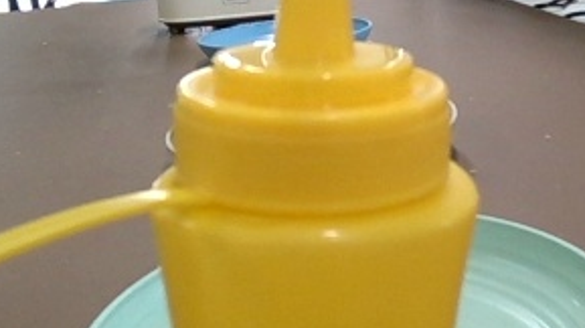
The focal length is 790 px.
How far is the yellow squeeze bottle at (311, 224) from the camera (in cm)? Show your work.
Real size ~ 3.6 cm
Endpoints: (156, 224), (472, 224)
Size in the image = 472 - 156 = 316 px
Distance from the camera = focal length * real size / size in the image = 790 * 3.6 / 316 = 9.0 cm
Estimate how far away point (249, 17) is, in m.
1.110
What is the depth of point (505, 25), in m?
0.999
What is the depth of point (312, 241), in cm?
8.2
